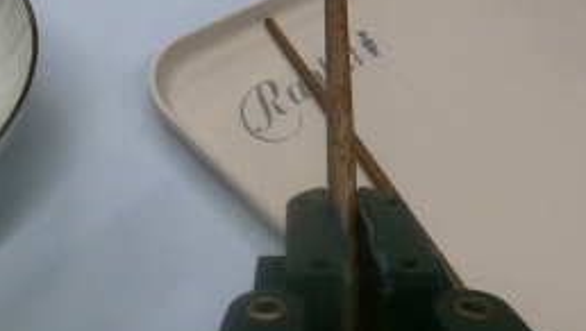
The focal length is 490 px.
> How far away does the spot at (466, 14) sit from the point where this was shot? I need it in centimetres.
The depth is 31.3 centimetres.
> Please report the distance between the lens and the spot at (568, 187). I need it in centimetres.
Roughly 24.7 centimetres from the viewpoint.
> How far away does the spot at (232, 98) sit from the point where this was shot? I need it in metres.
Depth: 0.231 metres.
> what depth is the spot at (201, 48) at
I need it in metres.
0.242 metres.
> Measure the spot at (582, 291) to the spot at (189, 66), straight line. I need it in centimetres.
Around 20.5 centimetres, point to point.
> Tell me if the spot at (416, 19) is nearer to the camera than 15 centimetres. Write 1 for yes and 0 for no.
0
